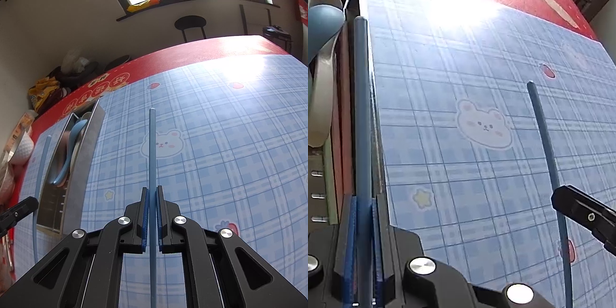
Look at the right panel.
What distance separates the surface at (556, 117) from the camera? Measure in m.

0.394

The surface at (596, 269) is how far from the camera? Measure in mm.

316

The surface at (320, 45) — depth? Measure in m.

0.203

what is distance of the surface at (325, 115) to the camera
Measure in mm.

197

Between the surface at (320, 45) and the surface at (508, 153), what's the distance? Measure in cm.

19.7

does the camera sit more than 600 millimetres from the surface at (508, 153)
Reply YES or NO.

NO.

